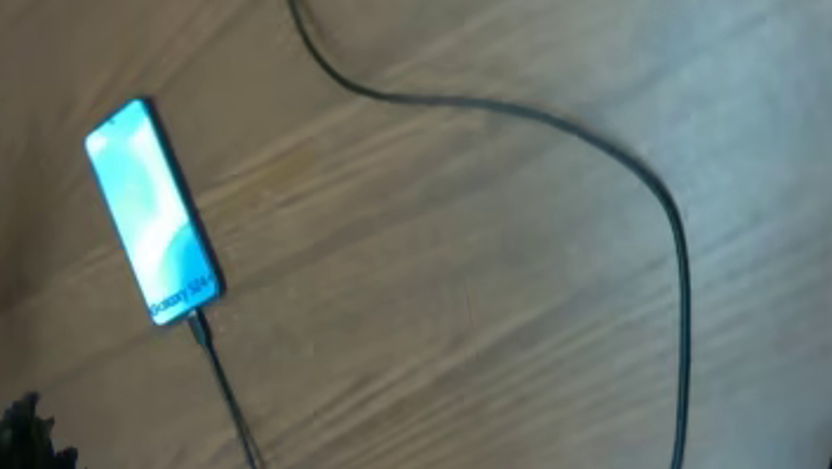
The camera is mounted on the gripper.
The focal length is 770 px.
[request] I'd like the real length of the phone, please.
[reply] About 6.3 inches
